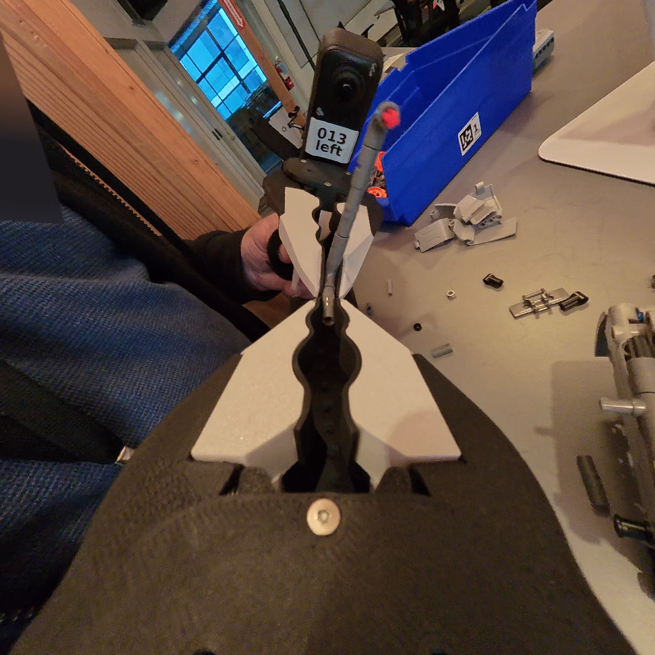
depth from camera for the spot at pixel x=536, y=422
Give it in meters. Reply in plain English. The picture puts the spot at pixel x=536, y=422 at a depth of 0.181 meters.
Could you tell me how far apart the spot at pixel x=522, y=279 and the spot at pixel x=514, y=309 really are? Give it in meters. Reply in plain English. The straight-line distance between the spot at pixel x=522, y=279 and the spot at pixel x=514, y=309 is 0.035 meters.
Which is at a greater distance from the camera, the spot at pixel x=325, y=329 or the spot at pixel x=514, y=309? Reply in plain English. Between the spot at pixel x=325, y=329 and the spot at pixel x=514, y=309, the more distant from the lens is the spot at pixel x=325, y=329.
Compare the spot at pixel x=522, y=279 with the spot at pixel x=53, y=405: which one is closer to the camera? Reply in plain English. Out of the spot at pixel x=522, y=279 and the spot at pixel x=53, y=405, closest to the camera is the spot at pixel x=53, y=405.
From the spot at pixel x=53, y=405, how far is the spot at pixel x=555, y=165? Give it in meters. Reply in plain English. Going straight from the spot at pixel x=53, y=405 to the spot at pixel x=555, y=165 covers 0.458 meters.
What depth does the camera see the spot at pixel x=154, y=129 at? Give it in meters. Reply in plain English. The camera sees the spot at pixel x=154, y=129 at a depth of 0.535 meters.
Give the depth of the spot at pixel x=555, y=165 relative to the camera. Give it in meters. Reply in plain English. The camera's distance to the spot at pixel x=555, y=165 comes out to 0.291 meters.
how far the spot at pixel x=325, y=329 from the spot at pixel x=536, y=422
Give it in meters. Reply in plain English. From the spot at pixel x=325, y=329 to the spot at pixel x=536, y=422 it is 0.209 meters.
